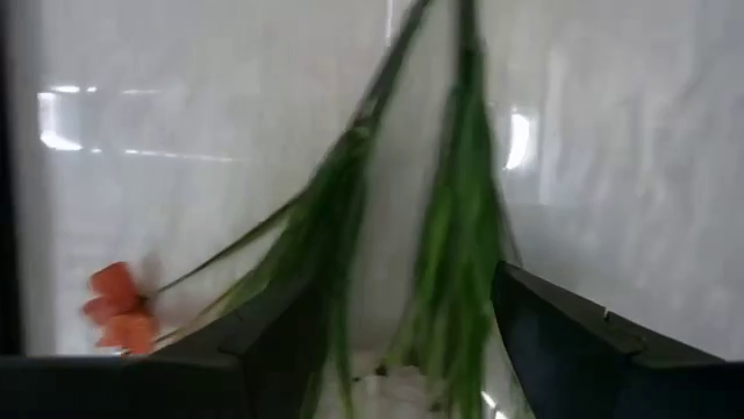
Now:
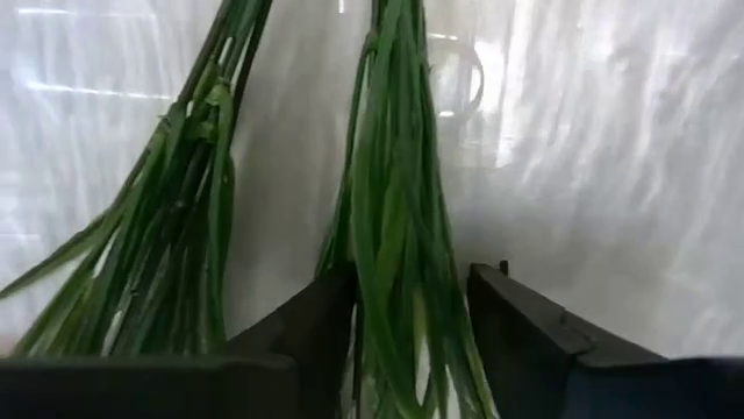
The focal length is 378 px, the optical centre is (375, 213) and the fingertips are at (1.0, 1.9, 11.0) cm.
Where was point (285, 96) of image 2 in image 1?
[400, 140]
